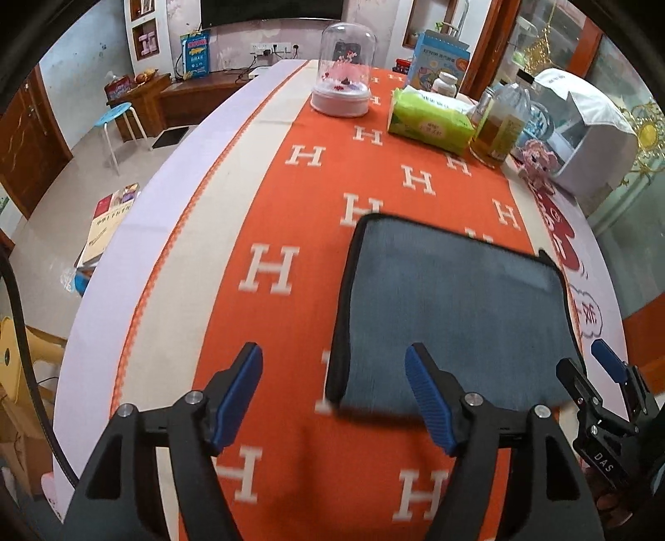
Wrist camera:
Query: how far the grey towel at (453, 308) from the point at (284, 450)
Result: approx. 0.184 m
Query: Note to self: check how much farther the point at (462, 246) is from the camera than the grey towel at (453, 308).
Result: approx. 0.038 m
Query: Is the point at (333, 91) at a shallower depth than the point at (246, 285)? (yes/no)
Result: no
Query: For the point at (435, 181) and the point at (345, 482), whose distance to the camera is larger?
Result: the point at (435, 181)
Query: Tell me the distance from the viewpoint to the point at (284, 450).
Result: approx. 0.156 m
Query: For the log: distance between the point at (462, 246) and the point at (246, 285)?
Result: approx. 0.223 m
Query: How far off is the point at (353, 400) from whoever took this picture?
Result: approx. 0.152 m
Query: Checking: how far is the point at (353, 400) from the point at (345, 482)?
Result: approx. 0.074 m
